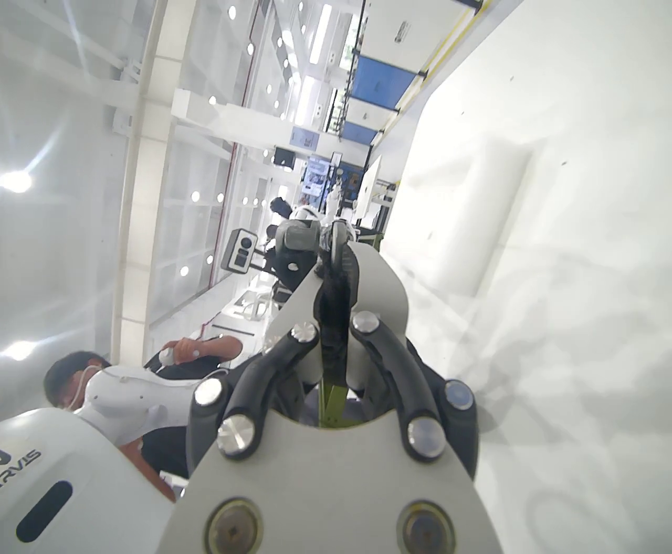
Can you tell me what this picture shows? A robot gripper points into a bright white room, with a dark-haired person and white robot parts at the lower left and more equipment in the distance.
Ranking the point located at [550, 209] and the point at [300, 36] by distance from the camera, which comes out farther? The point at [300, 36].
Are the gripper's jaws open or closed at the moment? Closed
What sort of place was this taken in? It looks like a bright, white indoor lab or workshop with many ceiling lights.
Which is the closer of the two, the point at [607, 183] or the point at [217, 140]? The point at [607, 183].
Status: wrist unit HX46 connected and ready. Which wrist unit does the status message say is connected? The connected wrist unit is HX46.
